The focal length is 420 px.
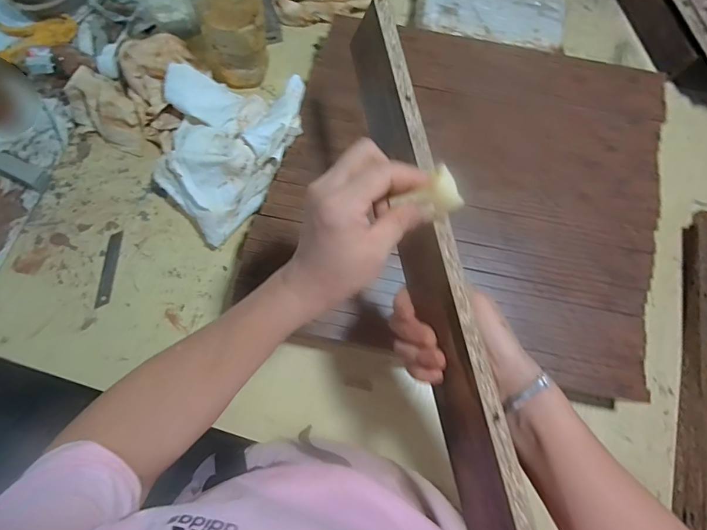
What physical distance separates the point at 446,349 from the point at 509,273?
22.1 centimetres

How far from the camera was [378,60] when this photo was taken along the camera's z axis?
0.376 m

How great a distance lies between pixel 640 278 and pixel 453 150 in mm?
263

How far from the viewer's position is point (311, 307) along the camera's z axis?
308mm

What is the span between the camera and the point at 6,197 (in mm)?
569

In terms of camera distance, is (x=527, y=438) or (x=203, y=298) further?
(x=203, y=298)

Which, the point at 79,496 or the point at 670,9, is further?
the point at 670,9

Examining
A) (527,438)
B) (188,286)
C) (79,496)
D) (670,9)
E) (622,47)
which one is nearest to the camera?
(79,496)

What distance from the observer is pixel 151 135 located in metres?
0.576

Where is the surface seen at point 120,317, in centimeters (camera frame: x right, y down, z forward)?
(-29.8, 6.5, 52.6)

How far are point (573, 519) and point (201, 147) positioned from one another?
1.734ft

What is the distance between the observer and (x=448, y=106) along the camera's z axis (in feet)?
1.800

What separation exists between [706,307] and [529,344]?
237 millimetres

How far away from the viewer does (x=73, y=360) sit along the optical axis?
51.1cm

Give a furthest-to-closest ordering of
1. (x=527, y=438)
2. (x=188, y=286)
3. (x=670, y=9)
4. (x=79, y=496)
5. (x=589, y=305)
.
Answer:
(x=670, y=9) > (x=188, y=286) > (x=589, y=305) > (x=527, y=438) > (x=79, y=496)

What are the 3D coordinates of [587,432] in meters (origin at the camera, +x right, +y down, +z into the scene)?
(0.164, 0.117, 0.311)

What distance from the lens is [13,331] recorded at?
51.7 centimetres

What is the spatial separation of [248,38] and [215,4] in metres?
0.053

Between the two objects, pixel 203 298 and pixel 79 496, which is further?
pixel 203 298

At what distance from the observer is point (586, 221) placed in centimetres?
52.9

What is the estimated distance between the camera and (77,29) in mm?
620

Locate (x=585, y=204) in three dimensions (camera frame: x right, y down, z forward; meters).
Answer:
(0.285, -0.077, 0.536)

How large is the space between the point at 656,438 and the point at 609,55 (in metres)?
0.572
